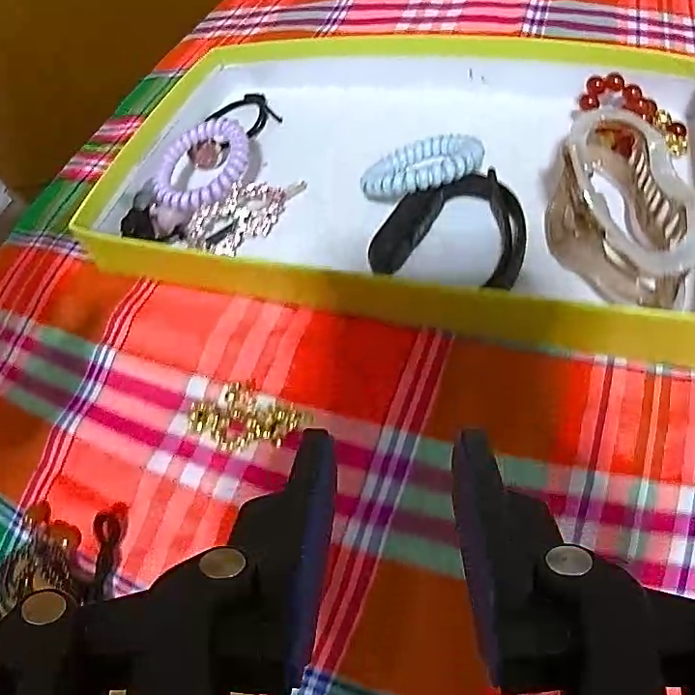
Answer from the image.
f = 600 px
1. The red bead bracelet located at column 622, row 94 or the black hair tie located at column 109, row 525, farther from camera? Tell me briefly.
the red bead bracelet
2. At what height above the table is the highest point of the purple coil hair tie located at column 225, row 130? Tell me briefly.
It reaches 2.5 cm.
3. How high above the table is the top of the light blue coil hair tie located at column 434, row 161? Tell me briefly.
It reaches 3.0 cm.
